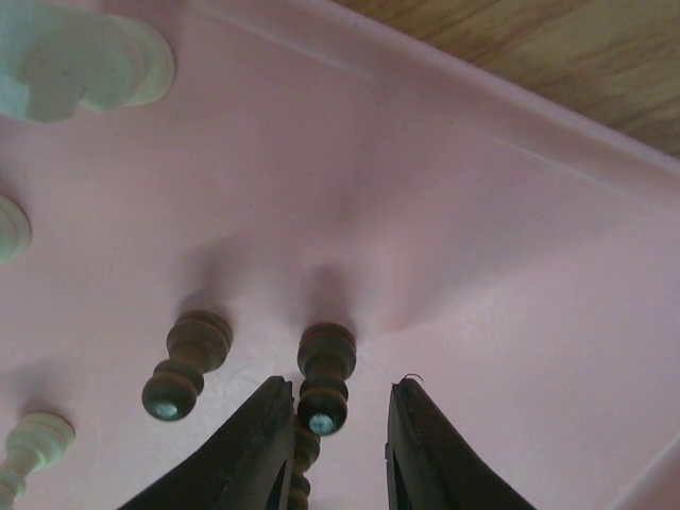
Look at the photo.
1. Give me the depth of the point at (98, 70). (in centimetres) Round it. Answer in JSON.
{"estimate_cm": 6}
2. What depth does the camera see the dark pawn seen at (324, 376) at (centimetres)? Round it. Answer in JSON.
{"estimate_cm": 9}
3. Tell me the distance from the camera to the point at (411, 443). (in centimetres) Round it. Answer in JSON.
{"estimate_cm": 7}
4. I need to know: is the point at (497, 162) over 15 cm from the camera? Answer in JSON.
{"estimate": false}
